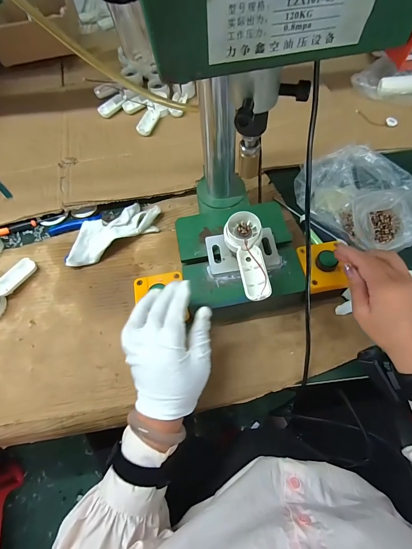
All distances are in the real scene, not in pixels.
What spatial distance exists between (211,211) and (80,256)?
0.717 feet

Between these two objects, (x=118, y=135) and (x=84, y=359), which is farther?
(x=118, y=135)

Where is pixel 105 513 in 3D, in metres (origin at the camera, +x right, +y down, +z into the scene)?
(-0.103, 0.247, 0.292)

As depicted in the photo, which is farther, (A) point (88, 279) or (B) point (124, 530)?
(A) point (88, 279)

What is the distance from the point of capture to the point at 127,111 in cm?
62.5

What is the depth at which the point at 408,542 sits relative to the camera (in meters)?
0.21

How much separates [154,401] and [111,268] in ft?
0.79

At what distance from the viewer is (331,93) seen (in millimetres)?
625

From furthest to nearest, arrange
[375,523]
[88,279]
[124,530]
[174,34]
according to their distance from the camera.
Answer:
1. [88,279]
2. [124,530]
3. [375,523]
4. [174,34]

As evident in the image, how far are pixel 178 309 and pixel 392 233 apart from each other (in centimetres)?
38.4

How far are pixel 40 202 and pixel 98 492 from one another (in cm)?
45.7

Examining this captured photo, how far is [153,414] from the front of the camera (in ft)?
1.01

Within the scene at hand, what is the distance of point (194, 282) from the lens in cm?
38.9

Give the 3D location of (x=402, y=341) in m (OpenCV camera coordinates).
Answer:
(0.212, 0.073, 0.294)

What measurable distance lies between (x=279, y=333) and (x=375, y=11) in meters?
0.35

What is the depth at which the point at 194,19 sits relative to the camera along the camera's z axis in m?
0.11

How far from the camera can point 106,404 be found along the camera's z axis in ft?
1.28

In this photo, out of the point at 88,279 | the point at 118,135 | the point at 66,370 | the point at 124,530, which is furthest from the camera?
the point at 118,135

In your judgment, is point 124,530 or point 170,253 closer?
point 124,530

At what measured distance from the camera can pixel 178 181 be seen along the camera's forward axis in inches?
20.67

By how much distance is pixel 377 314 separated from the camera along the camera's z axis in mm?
303

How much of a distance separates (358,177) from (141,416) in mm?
502

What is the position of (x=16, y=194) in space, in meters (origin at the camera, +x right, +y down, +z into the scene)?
(-0.342, -0.144, 0.541)
